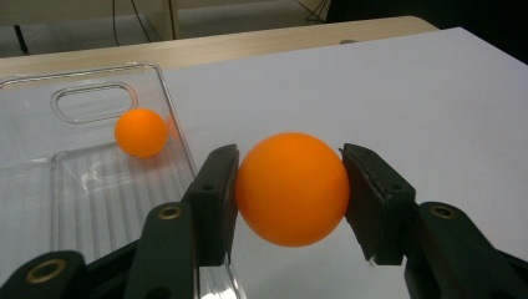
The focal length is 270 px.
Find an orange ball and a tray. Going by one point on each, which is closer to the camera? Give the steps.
Orange ball: pixel (292, 188), depth ≈ 7.5 cm
Tray: pixel (81, 191), depth ≈ 20.7 cm
Compare the depths: 7.5 < 20.7
Closer to the camera: orange ball
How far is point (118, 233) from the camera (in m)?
0.191
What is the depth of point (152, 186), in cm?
21.8
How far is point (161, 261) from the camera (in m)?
0.055
